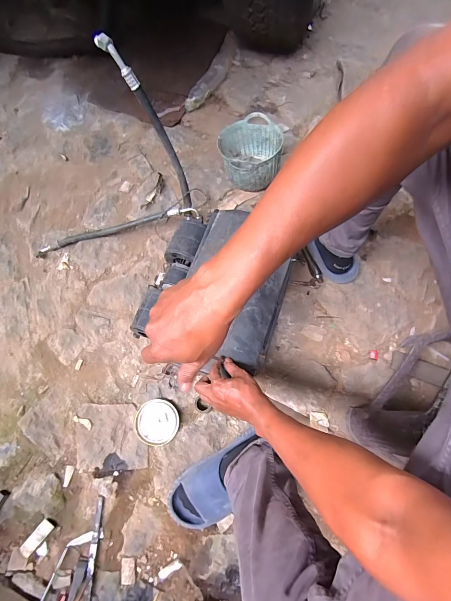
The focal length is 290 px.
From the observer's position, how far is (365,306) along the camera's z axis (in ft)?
2.53

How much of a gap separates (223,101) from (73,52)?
57.2 centimetres

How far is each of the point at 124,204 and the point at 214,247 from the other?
0.41m

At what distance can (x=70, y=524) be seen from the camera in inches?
26.02

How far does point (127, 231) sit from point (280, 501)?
781mm

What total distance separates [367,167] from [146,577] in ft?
2.82

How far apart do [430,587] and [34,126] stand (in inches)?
55.20

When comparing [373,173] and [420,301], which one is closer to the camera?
[373,173]

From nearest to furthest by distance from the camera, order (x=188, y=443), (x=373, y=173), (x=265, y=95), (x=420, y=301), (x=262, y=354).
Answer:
(x=373, y=173)
(x=262, y=354)
(x=188, y=443)
(x=420, y=301)
(x=265, y=95)

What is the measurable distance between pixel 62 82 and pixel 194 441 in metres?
1.31

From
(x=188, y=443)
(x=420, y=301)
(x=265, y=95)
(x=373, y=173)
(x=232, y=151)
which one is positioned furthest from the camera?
(x=265, y=95)

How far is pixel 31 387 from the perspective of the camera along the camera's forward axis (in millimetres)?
754

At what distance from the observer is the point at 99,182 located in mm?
935

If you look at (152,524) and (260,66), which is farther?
(260,66)

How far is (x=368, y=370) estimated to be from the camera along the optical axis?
0.73 metres

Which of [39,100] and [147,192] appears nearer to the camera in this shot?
[147,192]

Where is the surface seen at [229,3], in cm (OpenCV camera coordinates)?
(1.2, -83.9, 81.3)

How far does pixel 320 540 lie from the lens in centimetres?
36.6

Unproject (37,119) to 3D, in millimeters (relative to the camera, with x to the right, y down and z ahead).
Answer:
(-663, -639, 1017)

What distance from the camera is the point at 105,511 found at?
67.0cm

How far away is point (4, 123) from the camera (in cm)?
101.9

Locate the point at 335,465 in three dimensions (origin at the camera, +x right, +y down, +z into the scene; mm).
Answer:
(121, 182, 318)

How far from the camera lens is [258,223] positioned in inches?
9.78
